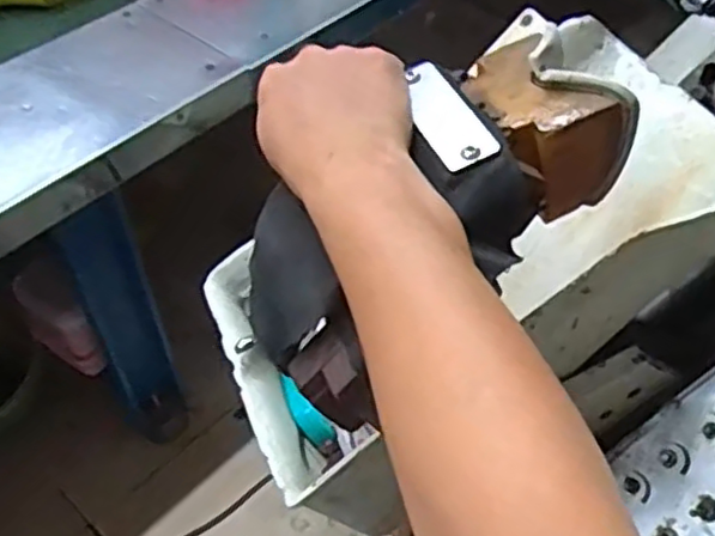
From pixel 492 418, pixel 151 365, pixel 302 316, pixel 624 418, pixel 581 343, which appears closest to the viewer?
pixel 492 418

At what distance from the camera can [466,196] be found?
1.335ft

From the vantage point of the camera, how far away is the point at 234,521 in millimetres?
1359

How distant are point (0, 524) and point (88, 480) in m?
0.155

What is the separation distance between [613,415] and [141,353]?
3.046 ft

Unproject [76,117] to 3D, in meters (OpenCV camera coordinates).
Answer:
(-0.320, -0.171, 0.887)

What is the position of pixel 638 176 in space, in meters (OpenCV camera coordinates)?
(0.219, -0.072, 0.612)

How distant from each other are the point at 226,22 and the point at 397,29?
0.298 meters

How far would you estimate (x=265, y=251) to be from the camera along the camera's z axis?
45.7 centimetres

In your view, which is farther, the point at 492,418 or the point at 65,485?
the point at 65,485

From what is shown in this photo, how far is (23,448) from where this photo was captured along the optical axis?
1374mm

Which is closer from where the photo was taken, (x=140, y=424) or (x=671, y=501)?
(x=671, y=501)

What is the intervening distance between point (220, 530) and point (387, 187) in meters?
1.116

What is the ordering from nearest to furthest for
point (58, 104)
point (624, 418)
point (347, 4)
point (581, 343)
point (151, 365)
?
point (581, 343), point (624, 418), point (58, 104), point (347, 4), point (151, 365)

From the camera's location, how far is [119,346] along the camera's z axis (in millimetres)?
1349

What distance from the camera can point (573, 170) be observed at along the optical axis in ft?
1.503

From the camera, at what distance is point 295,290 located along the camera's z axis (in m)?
0.435

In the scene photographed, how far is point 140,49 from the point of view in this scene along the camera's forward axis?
95.0cm

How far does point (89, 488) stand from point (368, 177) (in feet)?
3.952

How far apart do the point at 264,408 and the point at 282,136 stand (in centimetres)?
30.4

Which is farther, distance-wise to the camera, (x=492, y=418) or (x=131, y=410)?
(x=131, y=410)

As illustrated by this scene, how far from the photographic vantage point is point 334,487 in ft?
1.989

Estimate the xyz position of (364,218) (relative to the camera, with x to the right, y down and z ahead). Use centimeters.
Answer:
(0.3, -2.4, 37.1)
